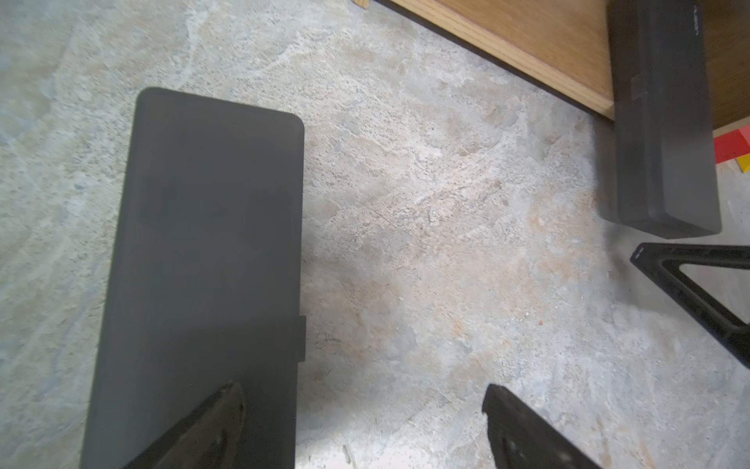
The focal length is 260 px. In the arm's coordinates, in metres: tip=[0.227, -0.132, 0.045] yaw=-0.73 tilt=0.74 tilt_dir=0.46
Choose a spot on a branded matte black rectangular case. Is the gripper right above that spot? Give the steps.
Branded matte black rectangular case: at (204, 323)
Spot straight below the gripper: (339, 367)
Error right in the picture ≈ -0.058 m
Error up in the picture ≈ 0.023 m
Picture right, in the arm's axes = (cos(yaw), sin(yaw)) = (cos(-0.73), sin(-0.73)) = (0.745, -0.667)
Picture up, in the arm's axes = (-sin(yaw), cos(yaw)) = (0.667, 0.745)
Move = error right × picture right + error up × picture up = -0.058 × (0.745, -0.667) + 0.023 × (0.667, 0.745) = (-0.028, 0.056) m
Target = tip + move = (0.227, -0.132) + (-0.028, 0.056) = (0.199, -0.076) m
Length of the move = √((-0.028)² + 0.056²) = 0.063 m
Lined up (within 0.02 m)? 0.063 ≥ 0.02, so no
